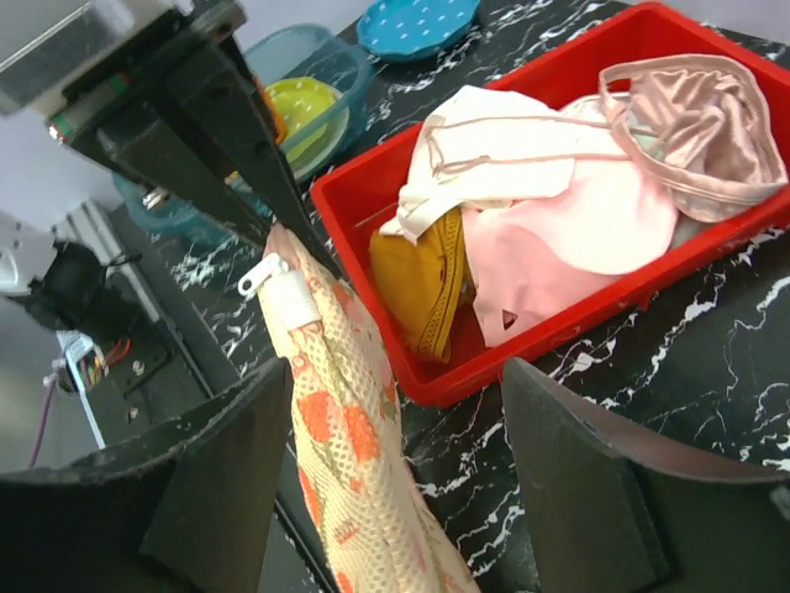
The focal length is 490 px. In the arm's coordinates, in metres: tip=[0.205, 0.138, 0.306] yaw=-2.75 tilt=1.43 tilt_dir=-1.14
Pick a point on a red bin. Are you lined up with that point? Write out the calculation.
Red bin: pixel (459, 383)
Spot straight below the gripper: (501, 510)
Gap right in the picture ≈ -0.014 m
Gap up in the picture ≈ 0.081 m
Picture right, in the arm's axes = (cos(yaw), sin(yaw)) = (cos(-2.75), sin(-2.75)) = (-0.924, -0.382)
Picture up, in the arm's axes = (-sin(yaw), cos(yaw)) = (0.382, -0.924)
Move = gap right * picture right + gap up * picture up = -0.014 * (-0.924, -0.382) + 0.081 * (0.382, -0.924) = (0.044, -0.069) m
New position = tip + move = (0.205, 0.138) + (0.044, -0.069) = (0.249, 0.069) m
Length of the move = sqrt(0.044^2 + (-0.069)^2) = 0.082 m
Lined up (within 0.02 m)? 0.082 >= 0.02, so no
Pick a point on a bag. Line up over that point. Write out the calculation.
Bag: pixel (349, 460)
Spot straight below the gripper: (501, 510)
Gap right in the picture ≈ -0.030 m
Gap up in the picture ≈ -0.017 m (as if seen from straight overhead; perspective puts the point's pixel above the landing spot)
Picture right, in the arm's axes = (cos(yaw), sin(yaw)) = (cos(-2.75), sin(-2.75)) = (-0.924, -0.382)
Picture up, in the arm's axes = (-sin(yaw), cos(yaw)) = (0.382, -0.924)
Move = gap right * picture right + gap up * picture up = -0.030 * (-0.924, -0.382) + (-0.017) * (0.382, -0.924) = (0.021, 0.027) m
New position = tip + move = (0.205, 0.138) + (0.021, 0.027) = (0.226, 0.165) m
Length of the move = sqrt(0.021^2 + 0.027^2) = 0.034 m
Lined up before the move (within 0.02 m)? 0.034 >= 0.02, so no
